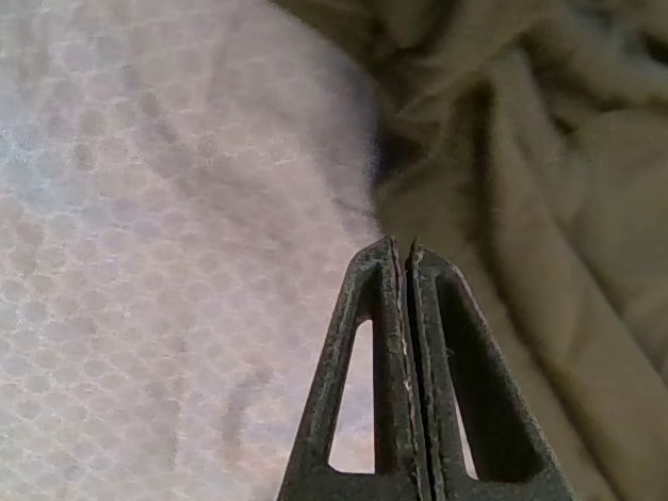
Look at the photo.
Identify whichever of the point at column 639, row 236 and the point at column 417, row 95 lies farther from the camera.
point at column 639, row 236

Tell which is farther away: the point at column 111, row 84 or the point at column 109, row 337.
point at column 109, row 337

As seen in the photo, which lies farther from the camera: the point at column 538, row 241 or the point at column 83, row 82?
point at column 538, row 241

